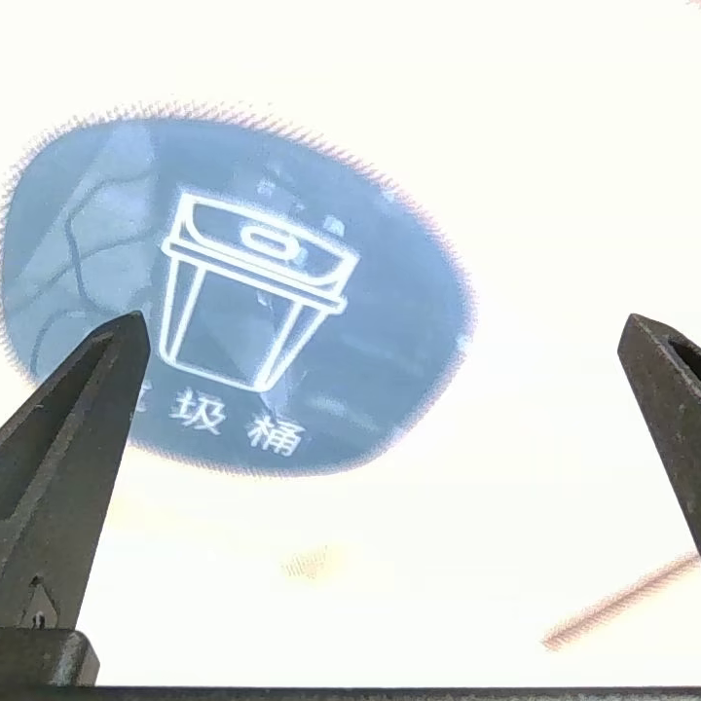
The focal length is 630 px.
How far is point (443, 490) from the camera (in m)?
0.174
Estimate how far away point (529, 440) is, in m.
0.159
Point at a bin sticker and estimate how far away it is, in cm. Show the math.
Pixel: (235, 293)
Endpoints: (1, 220), (455, 371)
Size in pixels = sqrt((455 - 1)**2 + (371 - 220)**2) = 478 px
True size ~ 9.8 cm
Distance = focal length * true size / size in pixels = 630 * 9.8 / 478 = 12.9 cm
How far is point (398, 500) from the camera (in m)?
0.177
